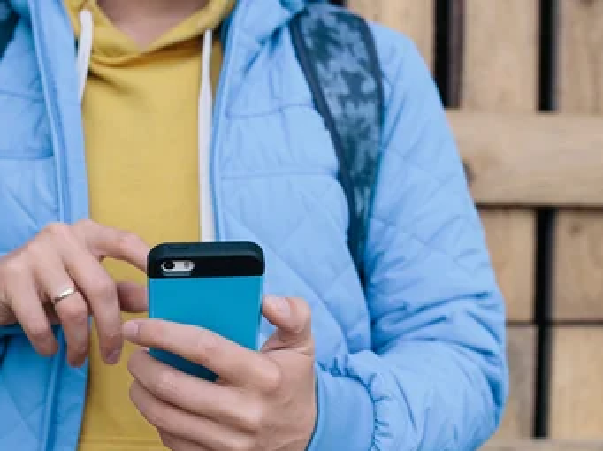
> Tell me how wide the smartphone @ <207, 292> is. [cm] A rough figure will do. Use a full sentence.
Side to side, the width of the smartphone @ <207, 292> is about 7cm.
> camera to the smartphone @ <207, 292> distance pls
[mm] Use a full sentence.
From the lens, the smartphone @ <207, 292> is about 784mm away.
